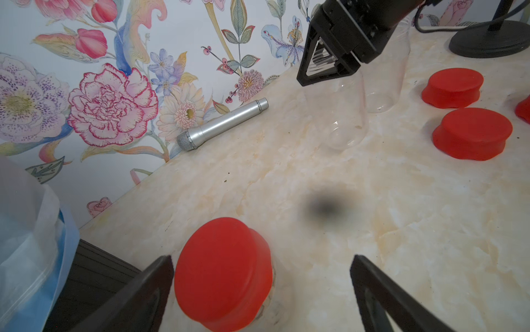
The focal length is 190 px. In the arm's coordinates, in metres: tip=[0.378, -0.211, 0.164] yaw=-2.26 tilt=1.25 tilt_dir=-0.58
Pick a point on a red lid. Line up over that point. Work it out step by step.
Red lid: pixel (223, 270)
Where the gripper would land: (306, 312)
Gap right in the picture ≈ -0.038 m
Gap up in the picture ≈ 0.009 m
Picture right, in the arm's axes = (cos(yaw), sin(yaw)) = (cos(-2.26), sin(-2.26)) = (-0.636, -0.772)
Picture up, in the arm's axes = (-sin(yaw), cos(yaw)) = (0.772, -0.636)
Move = gap right × picture right + gap up × picture up = -0.038 × (-0.636, -0.772) + 0.009 × (0.772, -0.636) = (0.031, 0.024) m
Goal = tip + move = (0.378, -0.211) + (0.031, 0.024) = (0.409, -0.187) m
Length of the move = √(0.031² + 0.024²) = 0.039 m
Already lined up (within 0.02 m)? 0.039 ≥ 0.02, so no
